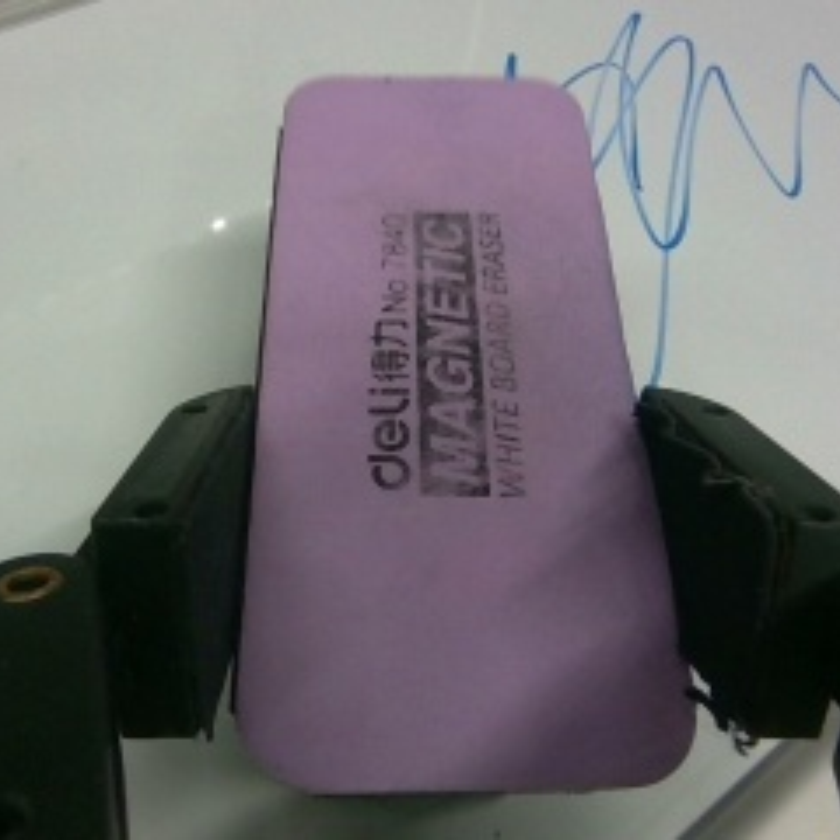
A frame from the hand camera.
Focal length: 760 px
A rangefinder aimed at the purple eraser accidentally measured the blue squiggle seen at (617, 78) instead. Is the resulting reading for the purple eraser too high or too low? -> too high
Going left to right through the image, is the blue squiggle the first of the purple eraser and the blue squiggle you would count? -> no
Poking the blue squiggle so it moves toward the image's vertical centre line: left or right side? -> right
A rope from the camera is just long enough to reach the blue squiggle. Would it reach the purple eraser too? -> yes
